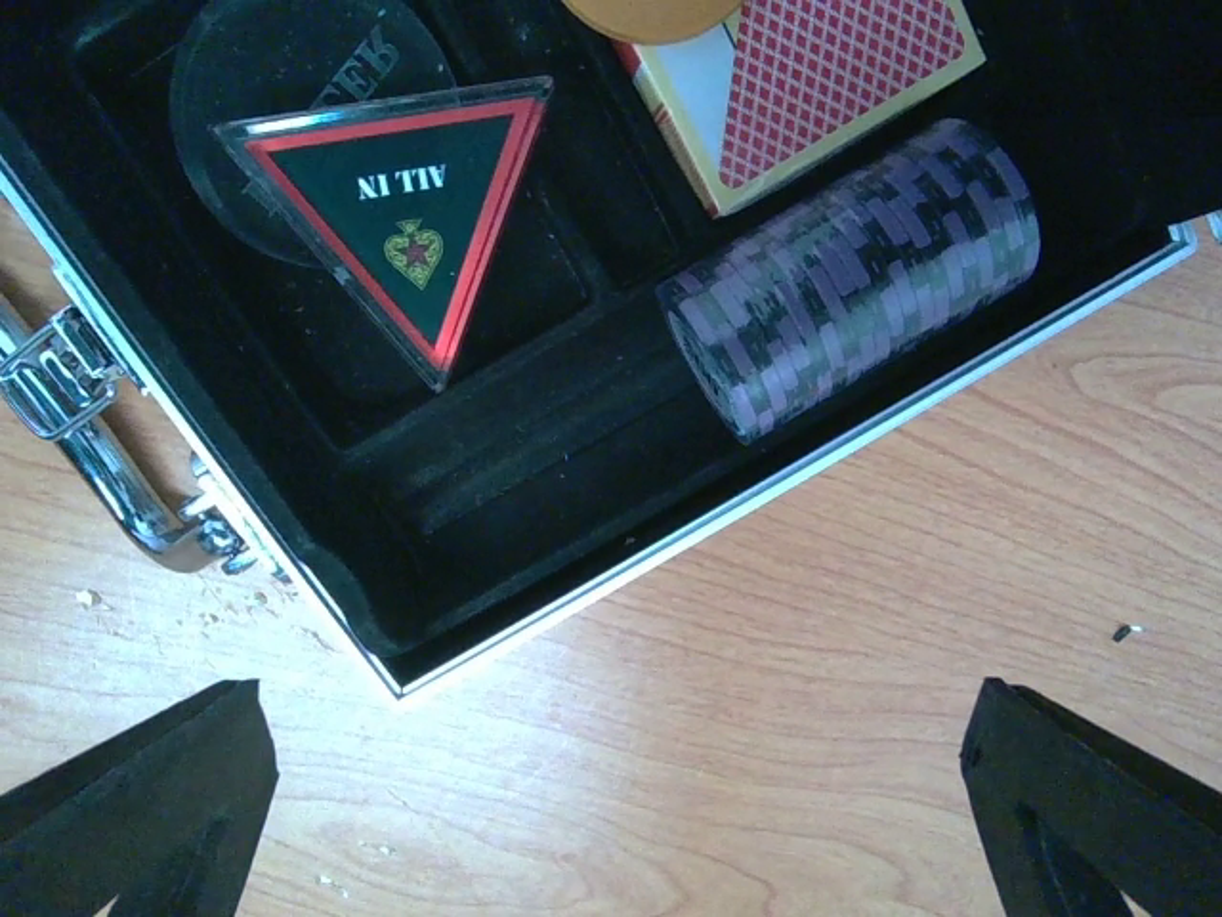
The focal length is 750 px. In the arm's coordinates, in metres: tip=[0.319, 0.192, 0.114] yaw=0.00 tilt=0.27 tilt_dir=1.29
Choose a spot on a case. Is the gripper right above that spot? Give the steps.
Case: pixel (461, 516)
Spot straight below the gripper: (597, 540)
Offset right in the picture: about -0.034 m
Offset up in the picture: about 0.000 m
Picture right, in the arm's axes = (cos(yaw), sin(yaw)) = (cos(0.00), sin(0.00)) = (1.000, 0.000)
Picture up, in the arm's axes = (-sin(yaw), cos(yaw)) = (0.000, 1.000)
Move = offset right * picture right + offset up * picture up = -0.034 * (1.000, 0.000) + 0.000 * (0.000, 1.000) = (-0.034, 0.000) m
Target = tip + move = (0.319, 0.192) + (-0.034, 0.000) = (0.285, 0.192) m
Distance to move = sqrt((-0.034)^2 + 0.000^2) = 0.034 m
Lined up (within 0.02 m)? 0.034 >= 0.02, so no
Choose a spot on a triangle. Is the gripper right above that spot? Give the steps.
Triangle: pixel (396, 190)
Spot straight below the gripper: (597, 540)
Offset right in the picture: about -0.043 m
Offset up in the picture: about 0.077 m
Picture right, in the arm's axes = (cos(yaw), sin(yaw)) = (cos(0.00), sin(0.00)) = (1.000, 0.000)
Picture up, in the arm's axes = (-sin(yaw), cos(yaw)) = (0.000, 1.000)
Move = offset right * picture right + offset up * picture up = -0.043 * (1.000, 0.000) + 0.077 * (0.000, 1.000) = (-0.043, 0.077) m
Target = tip + move = (0.319, 0.192) + (-0.043, 0.077) = (0.276, 0.269) m
Distance to move = sqrt((-0.043)^2 + 0.077^2) = 0.088 m
Lined up (within 0.02 m)? 0.088 >= 0.02, so no
